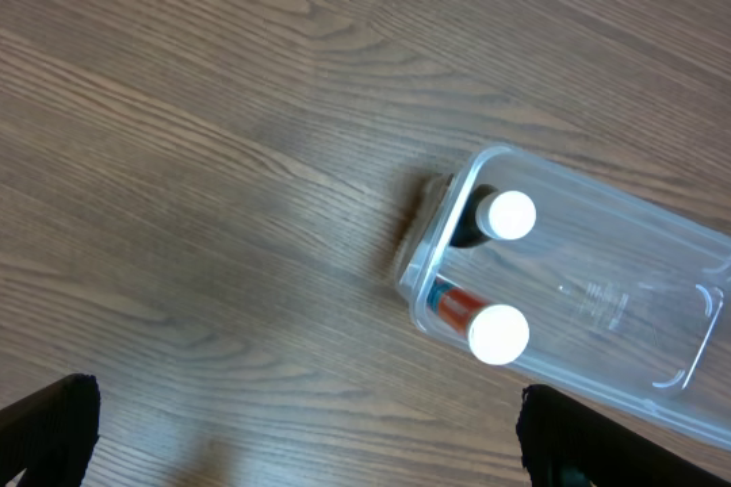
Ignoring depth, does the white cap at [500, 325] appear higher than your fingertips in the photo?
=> Yes.
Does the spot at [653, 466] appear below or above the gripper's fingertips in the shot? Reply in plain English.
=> The spot at [653, 466] appears below the gripper's fingertips in the shot.
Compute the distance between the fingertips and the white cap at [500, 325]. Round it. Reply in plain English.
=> The white cap at [500, 325] is 0.18 meters away.
